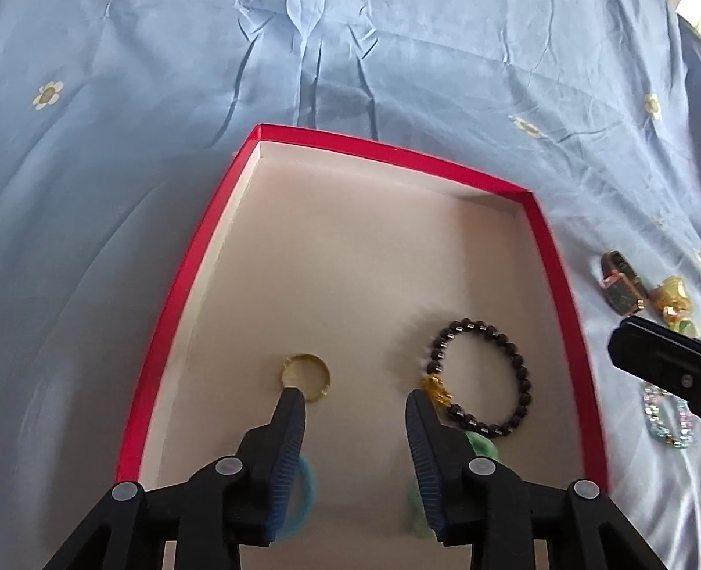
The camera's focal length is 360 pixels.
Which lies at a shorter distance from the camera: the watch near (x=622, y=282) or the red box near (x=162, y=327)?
The red box

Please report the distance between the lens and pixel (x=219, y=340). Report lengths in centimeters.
Roughly 16.0 cm

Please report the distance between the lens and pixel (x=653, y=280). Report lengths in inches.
Roughly 10.2 in

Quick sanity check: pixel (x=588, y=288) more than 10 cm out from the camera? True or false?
True

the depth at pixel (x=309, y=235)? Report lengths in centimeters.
Roughly 20.8 cm

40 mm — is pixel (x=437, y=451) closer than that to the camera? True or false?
False

